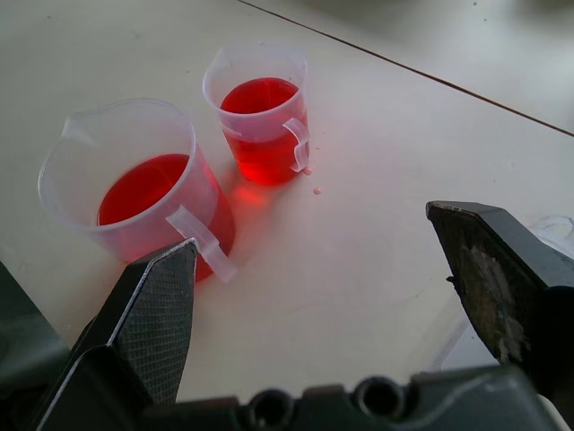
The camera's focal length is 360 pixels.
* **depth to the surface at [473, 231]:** 8 centimetres
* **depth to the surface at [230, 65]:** 26 centimetres
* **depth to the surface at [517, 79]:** 33 centimetres
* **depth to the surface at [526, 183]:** 27 centimetres
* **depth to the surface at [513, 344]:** 7 centimetres
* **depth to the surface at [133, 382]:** 6 centimetres
